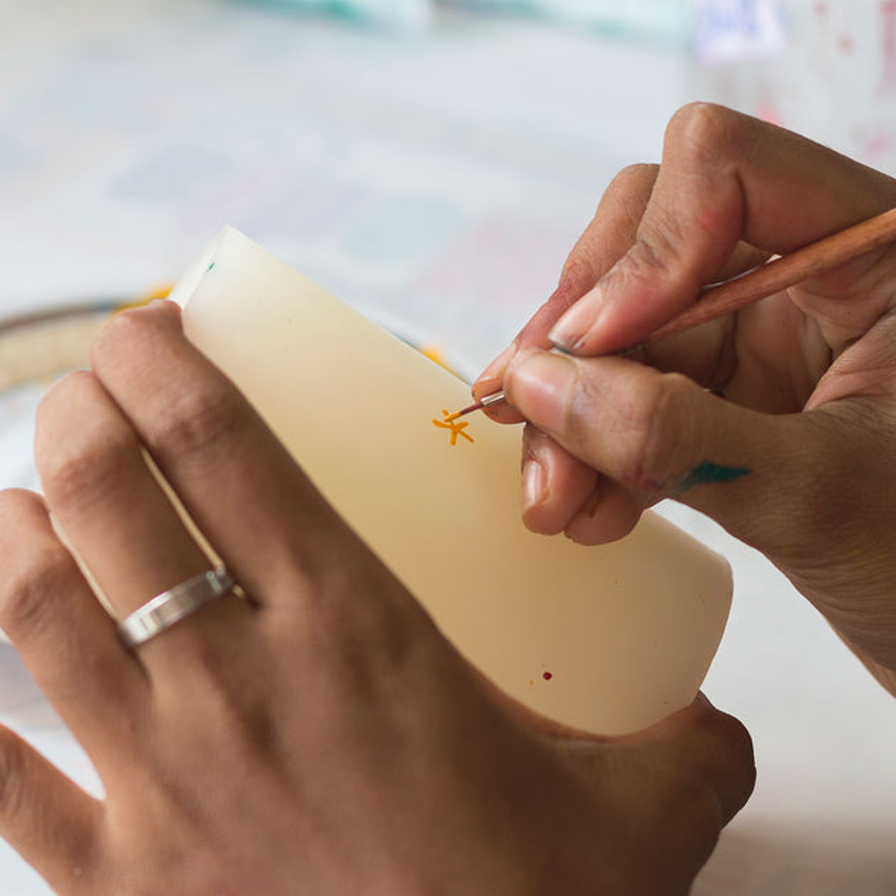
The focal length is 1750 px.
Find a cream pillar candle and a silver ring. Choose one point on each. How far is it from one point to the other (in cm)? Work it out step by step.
Cream pillar candle: pixel (458, 502), depth ≈ 31.7 cm
Silver ring: pixel (174, 606), depth ≈ 28.6 cm
Difference across the image ≈ 4.9 cm
Depth difference = 31.7 − 28.6 = 3.1 cm
Straight-line distance = √(difference across the image² + depth difference²) = √(4.9² + 3.1²) = 5.8 cm
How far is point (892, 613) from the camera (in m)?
0.339
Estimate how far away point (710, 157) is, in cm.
33.5
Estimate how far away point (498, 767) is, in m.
0.292
